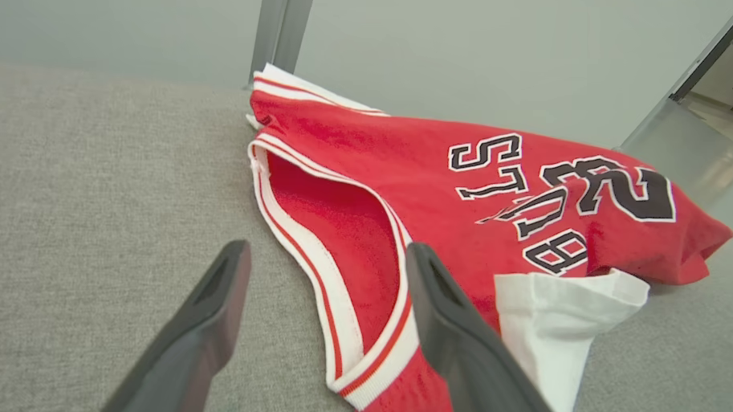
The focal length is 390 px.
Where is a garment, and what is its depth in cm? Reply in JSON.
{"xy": [548, 218], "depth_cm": 26.5}
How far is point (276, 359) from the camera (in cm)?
17.7
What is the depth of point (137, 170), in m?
0.238
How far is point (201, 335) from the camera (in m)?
0.076
